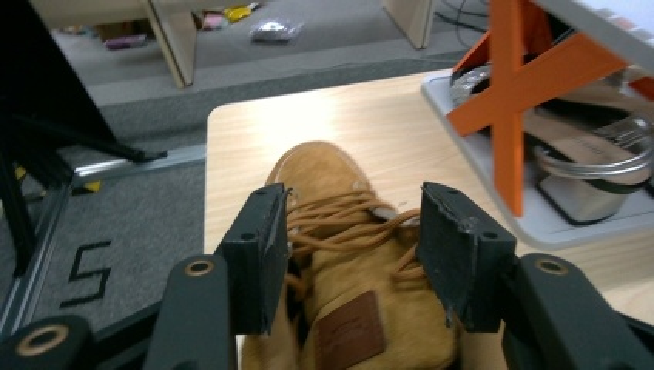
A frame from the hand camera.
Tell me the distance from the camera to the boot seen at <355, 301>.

In camera coordinates, the boot seen at <355, 301> has a depth of 15.7 centimetres.

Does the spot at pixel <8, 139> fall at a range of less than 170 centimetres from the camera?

yep

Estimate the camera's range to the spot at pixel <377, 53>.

Looking through the camera, the spot at pixel <377, 53> is about 167.7 centimetres away.

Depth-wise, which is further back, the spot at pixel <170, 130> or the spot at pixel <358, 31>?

Of the spot at pixel <170, 130> and the spot at pixel <358, 31>, the one with the larger depth is the spot at pixel <358, 31>.

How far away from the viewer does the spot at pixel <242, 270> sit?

The spot at pixel <242, 270> sits 7.2 centimetres from the camera.

